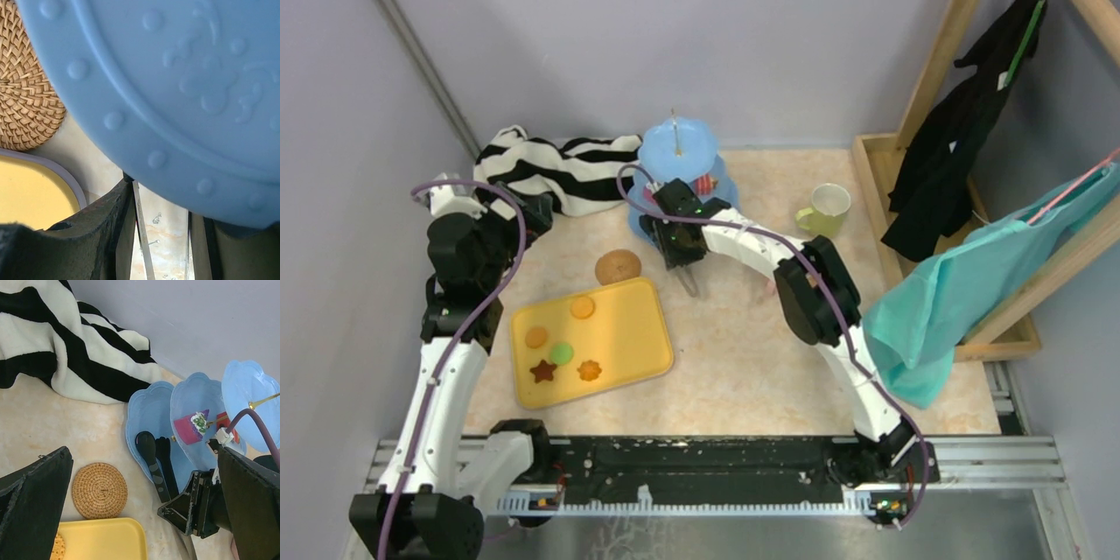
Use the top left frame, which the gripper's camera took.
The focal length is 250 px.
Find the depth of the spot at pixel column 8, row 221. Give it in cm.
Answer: 20.8
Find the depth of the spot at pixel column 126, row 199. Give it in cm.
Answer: 10.3
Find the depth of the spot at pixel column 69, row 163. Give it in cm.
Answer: 18.4
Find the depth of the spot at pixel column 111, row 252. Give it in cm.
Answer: 7.4
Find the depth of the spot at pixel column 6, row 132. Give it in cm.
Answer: 18.3
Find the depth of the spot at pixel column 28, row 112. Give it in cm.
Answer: 17.3
